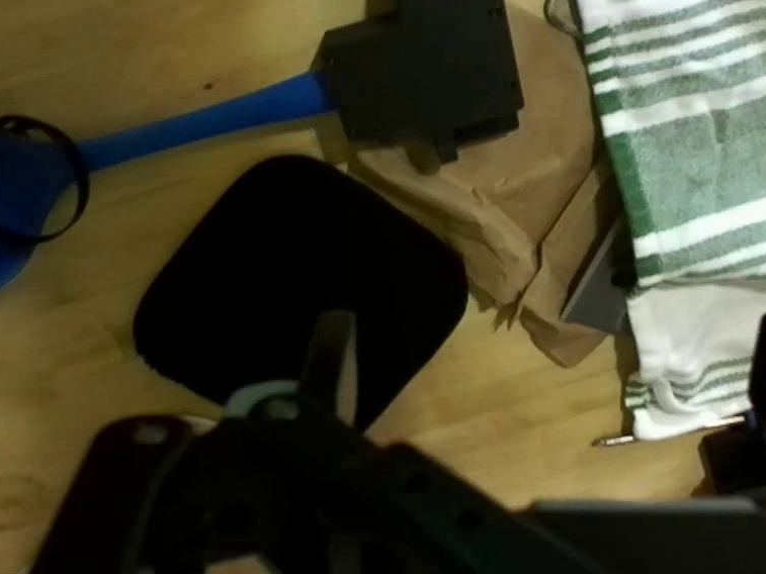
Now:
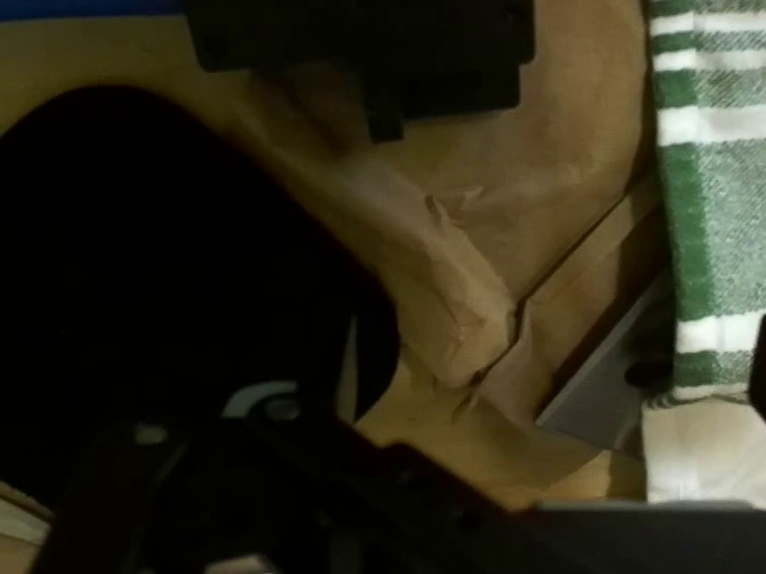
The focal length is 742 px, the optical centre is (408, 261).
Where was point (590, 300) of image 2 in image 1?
[582, 236]
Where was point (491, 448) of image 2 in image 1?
[536, 342]
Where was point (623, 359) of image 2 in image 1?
[608, 269]
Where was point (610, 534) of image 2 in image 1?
on the gripper
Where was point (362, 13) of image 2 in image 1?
[429, 99]
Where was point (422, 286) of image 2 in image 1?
[478, 243]
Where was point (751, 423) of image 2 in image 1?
[699, 299]
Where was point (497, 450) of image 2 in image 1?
[540, 343]
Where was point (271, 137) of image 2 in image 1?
[377, 170]
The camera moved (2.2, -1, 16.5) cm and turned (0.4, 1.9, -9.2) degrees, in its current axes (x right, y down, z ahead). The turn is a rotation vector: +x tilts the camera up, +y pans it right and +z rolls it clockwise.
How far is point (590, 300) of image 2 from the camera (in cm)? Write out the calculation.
Same point in image 1: (582, 236)
Lens distortion: small
Corrected for the turn = (582, 236) rotated by (-0.4, -1.9, 9.2) degrees = (558, 267)
Parallax in y = 267 - 300 = -33 px
Pixels from centre = 267 - 261 = 6 px
Depth = (focal length * move down - pixels from centre * move ahead) / parallax = (742 * (-1) - 6 * 16.5) / (-33) = (-742 - 99) / (-33) = -841 / (-33) = 25.5 cm
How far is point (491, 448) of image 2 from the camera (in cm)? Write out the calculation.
Same point in image 1: (536, 342)
Lens distortion: small
Corrected for the turn = (536, 342) rotated by (-0.4, -1.9, 9.2) degrees = (496, 364)
Parallax in y = 364 - 448 = -84 px
Pixels from centre = 364 - 261 = 103 px
Depth = (focal length * move down - pixels from centre * move ahead) / parallax = (742 * (-1) - 103 * 16.5) / (-84) = (-742 - 1699.5) / (-84) = -2441.5 / (-84) = 29.1 cm
